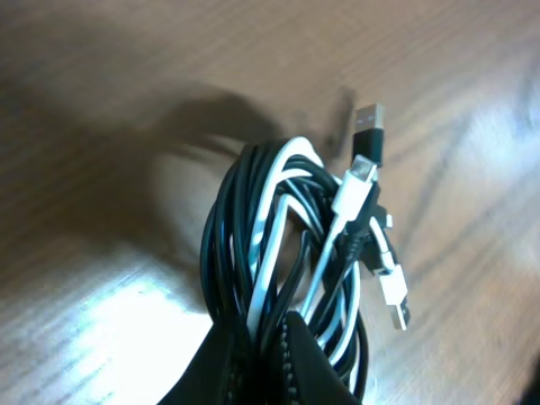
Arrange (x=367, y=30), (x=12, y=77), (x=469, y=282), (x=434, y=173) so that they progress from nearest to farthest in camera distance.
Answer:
(x=12, y=77)
(x=367, y=30)
(x=434, y=173)
(x=469, y=282)

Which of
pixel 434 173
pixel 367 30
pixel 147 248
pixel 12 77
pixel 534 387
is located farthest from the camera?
pixel 534 387

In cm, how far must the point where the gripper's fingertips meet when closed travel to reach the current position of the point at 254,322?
0.3

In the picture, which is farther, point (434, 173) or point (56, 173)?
point (434, 173)

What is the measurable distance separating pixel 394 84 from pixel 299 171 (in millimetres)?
91

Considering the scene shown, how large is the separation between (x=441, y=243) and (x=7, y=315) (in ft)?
0.680

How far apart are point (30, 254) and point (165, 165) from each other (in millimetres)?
54

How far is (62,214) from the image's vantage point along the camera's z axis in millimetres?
121

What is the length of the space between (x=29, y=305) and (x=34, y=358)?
0.74 inches

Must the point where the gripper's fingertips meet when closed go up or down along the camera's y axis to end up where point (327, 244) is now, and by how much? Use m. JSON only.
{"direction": "up", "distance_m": 0.019}

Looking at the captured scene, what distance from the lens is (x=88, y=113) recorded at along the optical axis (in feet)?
0.402

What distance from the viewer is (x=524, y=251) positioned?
9.88 inches

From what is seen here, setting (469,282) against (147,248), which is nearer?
(147,248)

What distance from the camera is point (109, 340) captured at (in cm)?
13.2

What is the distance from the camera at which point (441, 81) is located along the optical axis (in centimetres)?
20.0

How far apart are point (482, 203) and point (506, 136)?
0.046m

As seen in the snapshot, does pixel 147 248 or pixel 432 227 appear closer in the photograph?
pixel 147 248

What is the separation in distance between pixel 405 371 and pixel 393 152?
123 mm

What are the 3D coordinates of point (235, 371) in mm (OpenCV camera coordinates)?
(-7, 35, 75)

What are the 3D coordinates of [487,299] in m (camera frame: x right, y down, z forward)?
(0.140, 0.063, 0.236)

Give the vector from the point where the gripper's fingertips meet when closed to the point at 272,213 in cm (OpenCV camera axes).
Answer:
(0.4, -3.0, 2.5)

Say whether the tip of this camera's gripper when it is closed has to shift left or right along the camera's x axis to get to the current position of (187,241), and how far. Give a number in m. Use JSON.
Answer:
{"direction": "left", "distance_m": 0.029}

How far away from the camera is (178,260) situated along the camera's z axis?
141 millimetres

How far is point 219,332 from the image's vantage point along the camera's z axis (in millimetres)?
79

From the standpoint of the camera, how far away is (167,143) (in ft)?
0.445

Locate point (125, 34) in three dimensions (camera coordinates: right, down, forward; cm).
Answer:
(-5.1, -5.9, 12.6)

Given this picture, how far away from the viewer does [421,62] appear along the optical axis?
0.191 m
